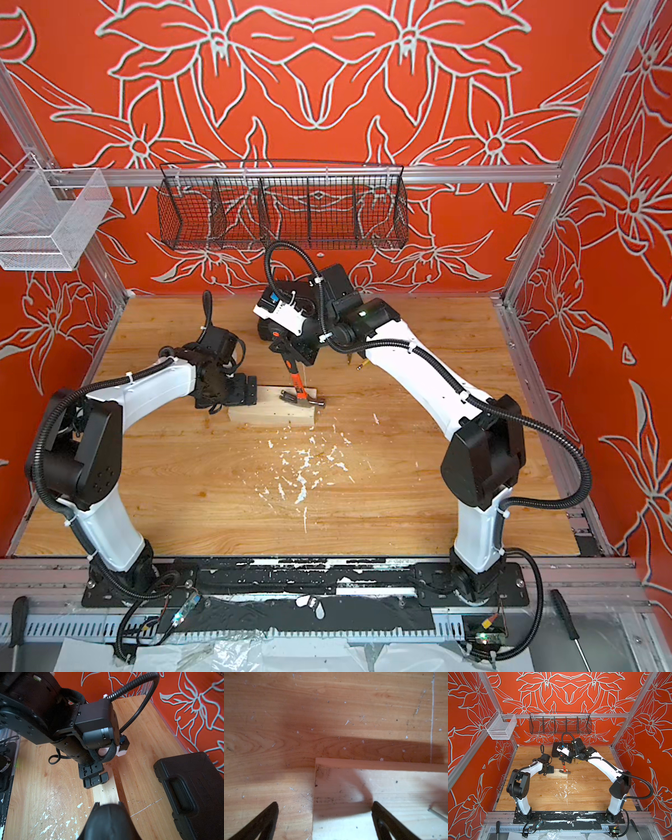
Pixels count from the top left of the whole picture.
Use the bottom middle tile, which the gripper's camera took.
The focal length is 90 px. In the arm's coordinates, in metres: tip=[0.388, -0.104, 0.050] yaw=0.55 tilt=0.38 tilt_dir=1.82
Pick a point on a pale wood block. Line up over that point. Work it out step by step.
Pale wood block: pixel (399, 788)
Going straight down, the gripper lands at: (325, 806)
Error right in the picture ≈ 0.074 m
Error up in the picture ≈ 0.017 m
Picture right, in the arm's axes = (cos(yaw), sin(yaw)) = (cos(0.55), sin(0.55)) = (0.853, 0.523)
Picture up, in the arm's axes = (-sin(yaw), cos(yaw)) = (-0.523, 0.853)
Move = error right × picture right + error up × picture up = 0.074 × (0.853, 0.523) + 0.017 × (-0.523, 0.853) = (0.054, 0.053) m
Target = tip + move = (0.388, -0.104) + (0.054, 0.053) = (0.442, -0.051) m
Length of the move = √(0.054² + 0.053²) = 0.076 m
Already lined up (within 0.02 m)? 0.076 ≥ 0.02, so no
